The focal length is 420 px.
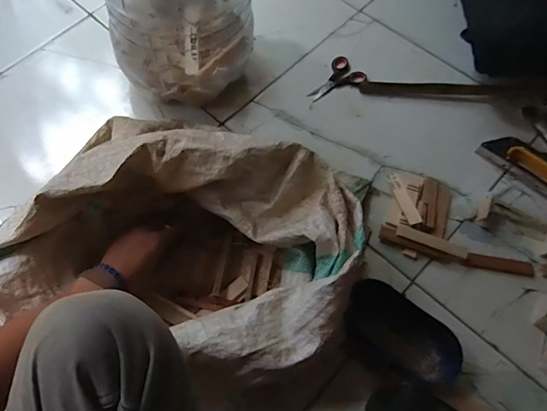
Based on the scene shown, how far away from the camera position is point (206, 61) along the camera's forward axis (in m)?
0.680

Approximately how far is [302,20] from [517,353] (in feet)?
2.188

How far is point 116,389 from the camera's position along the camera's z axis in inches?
12.19

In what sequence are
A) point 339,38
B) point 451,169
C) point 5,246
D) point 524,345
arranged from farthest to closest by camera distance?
point 339,38 → point 451,169 → point 524,345 → point 5,246

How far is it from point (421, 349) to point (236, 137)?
1.250 feet

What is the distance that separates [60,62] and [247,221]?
0.501m

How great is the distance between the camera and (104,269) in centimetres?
50.3

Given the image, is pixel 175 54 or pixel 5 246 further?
pixel 175 54

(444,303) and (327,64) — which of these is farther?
(327,64)

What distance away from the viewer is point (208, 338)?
467mm

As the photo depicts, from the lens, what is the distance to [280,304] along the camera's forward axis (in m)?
0.509

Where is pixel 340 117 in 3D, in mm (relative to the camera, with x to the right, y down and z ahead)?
(113, -157, 773)

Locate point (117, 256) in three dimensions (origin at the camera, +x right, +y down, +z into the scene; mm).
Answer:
(-206, 67, 521)

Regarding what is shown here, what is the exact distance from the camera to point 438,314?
25.21 inches

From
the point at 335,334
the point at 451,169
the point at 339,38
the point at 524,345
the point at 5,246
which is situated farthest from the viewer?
the point at 339,38

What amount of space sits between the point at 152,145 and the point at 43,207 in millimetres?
152

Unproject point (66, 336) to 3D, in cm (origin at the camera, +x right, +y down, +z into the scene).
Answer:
(-16.0, 10.1, 30.0)

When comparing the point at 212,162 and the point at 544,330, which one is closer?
the point at 212,162

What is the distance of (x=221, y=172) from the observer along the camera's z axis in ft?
1.674

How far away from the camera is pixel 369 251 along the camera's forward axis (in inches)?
26.45

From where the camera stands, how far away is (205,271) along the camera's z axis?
617 millimetres

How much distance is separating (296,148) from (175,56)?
0.918 feet

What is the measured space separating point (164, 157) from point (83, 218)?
0.578 ft
